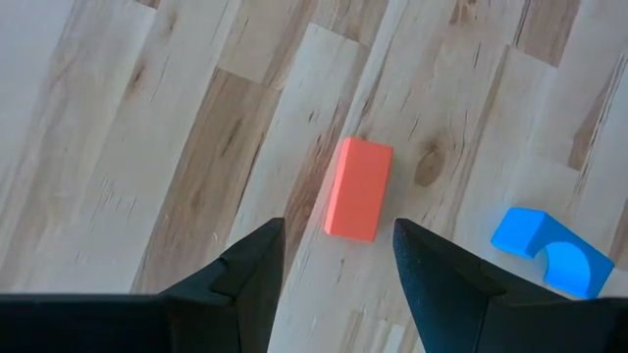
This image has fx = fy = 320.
length of the red-orange bar block (centimetres): 5.9
the red-orange bar block aperture needed (centimetres): 3.1
the red-orange bar block observed depth (centimetres): 19.2
